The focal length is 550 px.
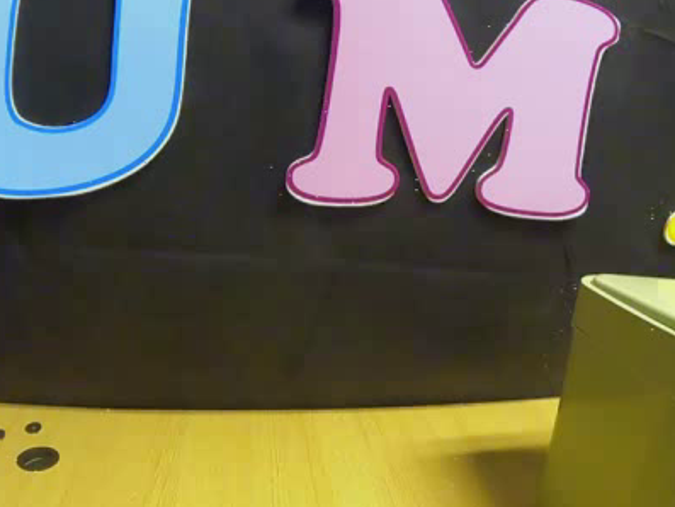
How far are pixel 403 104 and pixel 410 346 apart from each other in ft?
1.03

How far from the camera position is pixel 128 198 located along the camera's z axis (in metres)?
0.49

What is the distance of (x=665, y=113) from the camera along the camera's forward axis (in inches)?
22.01

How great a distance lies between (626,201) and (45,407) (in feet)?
2.60

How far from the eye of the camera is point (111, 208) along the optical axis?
1.624 feet

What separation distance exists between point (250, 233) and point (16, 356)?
32.0 centimetres

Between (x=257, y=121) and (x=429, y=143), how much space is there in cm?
17.0

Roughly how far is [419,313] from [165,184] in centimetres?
32.0

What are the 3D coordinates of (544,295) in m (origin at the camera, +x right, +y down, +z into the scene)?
(0.253, 0.052, 0.628)

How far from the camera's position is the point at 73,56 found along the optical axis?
42.8 cm

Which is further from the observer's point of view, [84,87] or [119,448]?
[119,448]

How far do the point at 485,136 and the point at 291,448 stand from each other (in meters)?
0.44

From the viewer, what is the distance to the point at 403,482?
52.3cm

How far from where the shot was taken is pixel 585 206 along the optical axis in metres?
0.59

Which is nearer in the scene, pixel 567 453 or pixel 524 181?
pixel 567 453

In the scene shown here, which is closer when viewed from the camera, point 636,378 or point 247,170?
point 636,378

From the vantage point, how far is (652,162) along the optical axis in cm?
57.9

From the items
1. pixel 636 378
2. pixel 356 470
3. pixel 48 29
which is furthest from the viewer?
pixel 356 470

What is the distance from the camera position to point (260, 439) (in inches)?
23.26

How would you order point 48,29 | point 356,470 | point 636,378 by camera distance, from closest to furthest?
point 636,378 → point 48,29 → point 356,470

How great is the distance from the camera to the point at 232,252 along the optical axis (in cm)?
54.0

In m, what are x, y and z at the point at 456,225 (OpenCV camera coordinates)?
(0.127, -0.036, 0.575)

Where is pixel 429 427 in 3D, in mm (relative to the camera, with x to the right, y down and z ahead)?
(116, 245, 638)
